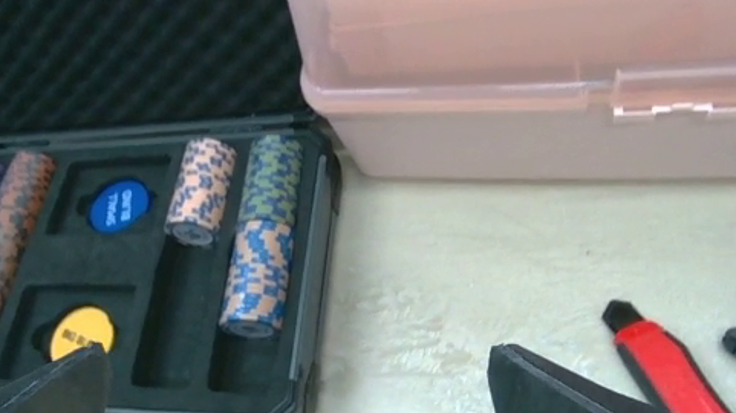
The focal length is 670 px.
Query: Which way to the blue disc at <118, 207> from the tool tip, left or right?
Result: Easy: left.
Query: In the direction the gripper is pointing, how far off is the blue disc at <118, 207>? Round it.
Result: 0.29 m from the fingertips.
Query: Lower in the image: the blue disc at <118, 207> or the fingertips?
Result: The fingertips are lower in the image.
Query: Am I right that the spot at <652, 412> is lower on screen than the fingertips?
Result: Yes.
